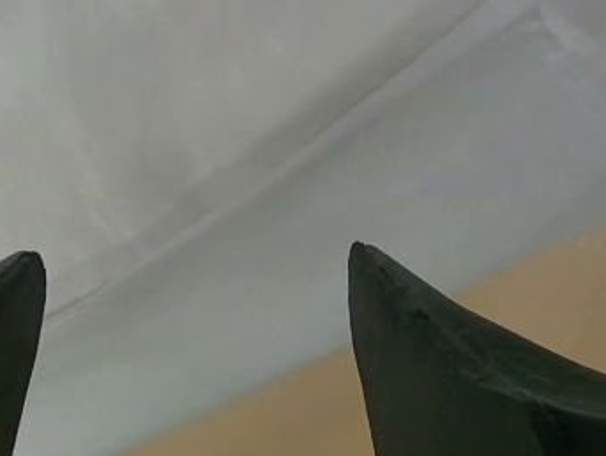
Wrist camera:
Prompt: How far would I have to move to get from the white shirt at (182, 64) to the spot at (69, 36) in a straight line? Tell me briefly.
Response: About 1.7 inches.

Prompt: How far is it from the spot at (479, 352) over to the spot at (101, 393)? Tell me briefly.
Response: Around 8.3 inches.

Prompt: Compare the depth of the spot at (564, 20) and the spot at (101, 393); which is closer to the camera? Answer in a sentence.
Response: The closer one is the spot at (564, 20).

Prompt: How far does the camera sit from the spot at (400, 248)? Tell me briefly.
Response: About 9.9 inches from the camera.

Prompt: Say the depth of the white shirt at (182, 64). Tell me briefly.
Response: Close to 9.3 inches.

